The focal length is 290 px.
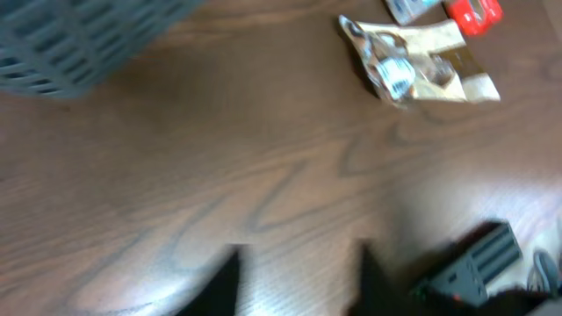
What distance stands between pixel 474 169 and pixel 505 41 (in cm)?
26.3

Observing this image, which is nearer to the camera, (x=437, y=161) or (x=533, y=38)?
(x=437, y=161)

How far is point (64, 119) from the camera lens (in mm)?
283

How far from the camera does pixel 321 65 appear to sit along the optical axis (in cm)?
38.9

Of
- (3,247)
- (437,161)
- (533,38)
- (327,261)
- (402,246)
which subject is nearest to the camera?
(3,247)

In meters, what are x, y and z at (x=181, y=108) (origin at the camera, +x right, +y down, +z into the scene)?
(-0.115, -0.056, 0.322)

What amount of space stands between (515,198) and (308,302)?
0.399 meters

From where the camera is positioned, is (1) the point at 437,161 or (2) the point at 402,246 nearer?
(2) the point at 402,246

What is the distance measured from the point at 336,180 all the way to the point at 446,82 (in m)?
0.217

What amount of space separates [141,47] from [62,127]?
115 mm

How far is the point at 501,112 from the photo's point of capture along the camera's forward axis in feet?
1.611

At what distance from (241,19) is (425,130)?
12.11 inches

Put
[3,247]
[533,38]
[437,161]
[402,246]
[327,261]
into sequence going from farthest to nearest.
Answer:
[533,38] > [437,161] > [402,246] > [327,261] > [3,247]

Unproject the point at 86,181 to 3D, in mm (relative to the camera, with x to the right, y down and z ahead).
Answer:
(-196, 23, 282)

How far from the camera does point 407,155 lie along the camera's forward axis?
1.354 feet

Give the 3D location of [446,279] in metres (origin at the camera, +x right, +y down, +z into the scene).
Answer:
(0.218, 0.162, 0.376)

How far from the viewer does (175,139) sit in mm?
315

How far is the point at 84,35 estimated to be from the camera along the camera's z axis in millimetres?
204

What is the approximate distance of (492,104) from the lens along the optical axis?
0.486 metres

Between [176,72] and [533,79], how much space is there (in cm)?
63.0

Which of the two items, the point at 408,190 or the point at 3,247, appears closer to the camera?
the point at 3,247

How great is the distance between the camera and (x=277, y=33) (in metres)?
0.374

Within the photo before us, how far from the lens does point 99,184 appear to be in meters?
0.285
